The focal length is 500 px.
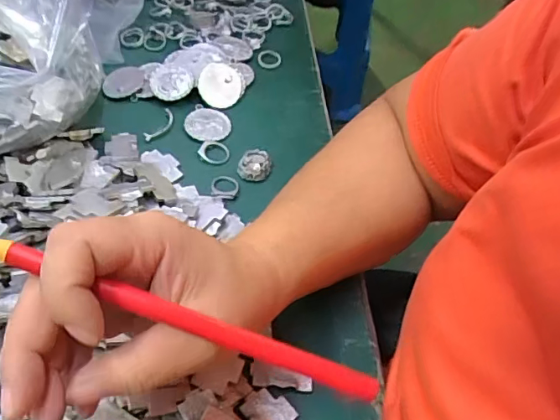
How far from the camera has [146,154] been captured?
0.381m

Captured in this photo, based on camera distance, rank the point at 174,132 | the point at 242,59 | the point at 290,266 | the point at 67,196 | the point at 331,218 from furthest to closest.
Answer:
the point at 242,59, the point at 174,132, the point at 67,196, the point at 331,218, the point at 290,266

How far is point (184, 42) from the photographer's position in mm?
462

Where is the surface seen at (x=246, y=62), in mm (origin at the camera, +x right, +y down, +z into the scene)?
(-31, -133, 457)

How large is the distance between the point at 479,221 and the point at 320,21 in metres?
1.227

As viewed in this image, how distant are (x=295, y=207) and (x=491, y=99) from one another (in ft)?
0.356

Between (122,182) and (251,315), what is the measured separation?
0.589 feet

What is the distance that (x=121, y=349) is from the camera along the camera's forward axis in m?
0.187

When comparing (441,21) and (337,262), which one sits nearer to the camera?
(337,262)

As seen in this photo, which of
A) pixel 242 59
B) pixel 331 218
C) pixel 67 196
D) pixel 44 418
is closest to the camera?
pixel 44 418

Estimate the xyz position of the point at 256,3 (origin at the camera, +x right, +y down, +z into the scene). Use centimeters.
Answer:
(-2.4, -20.1, 49.9)

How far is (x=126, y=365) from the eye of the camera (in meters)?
0.183

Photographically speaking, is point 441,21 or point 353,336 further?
point 441,21

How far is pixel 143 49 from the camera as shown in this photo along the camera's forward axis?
45.8 cm

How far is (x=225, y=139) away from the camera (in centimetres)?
40.3

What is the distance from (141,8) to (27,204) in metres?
0.236

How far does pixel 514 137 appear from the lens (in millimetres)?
243

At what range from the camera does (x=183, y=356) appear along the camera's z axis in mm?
188

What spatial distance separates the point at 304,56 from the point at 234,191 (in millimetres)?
168

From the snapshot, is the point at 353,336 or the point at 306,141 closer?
the point at 353,336

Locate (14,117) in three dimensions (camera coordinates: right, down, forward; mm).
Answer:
(-180, -63, 328)

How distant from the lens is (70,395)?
182 mm

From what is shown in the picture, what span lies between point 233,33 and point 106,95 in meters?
0.136
